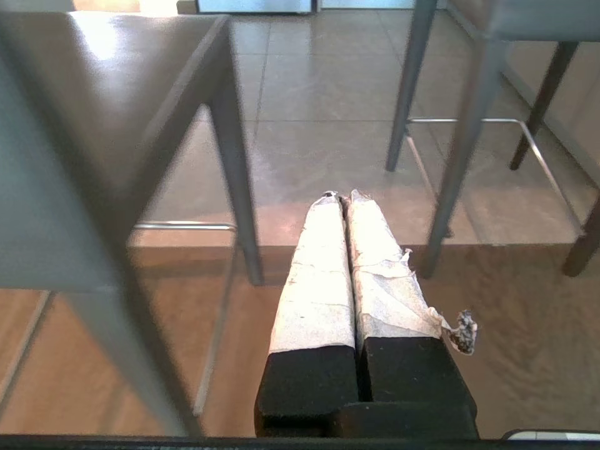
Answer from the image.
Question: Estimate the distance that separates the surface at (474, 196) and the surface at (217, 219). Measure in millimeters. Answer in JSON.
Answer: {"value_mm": 704}

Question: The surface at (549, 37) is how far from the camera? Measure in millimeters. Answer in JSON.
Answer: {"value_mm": 568}

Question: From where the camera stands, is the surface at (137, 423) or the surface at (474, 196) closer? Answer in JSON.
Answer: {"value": "surface at (137, 423)"}

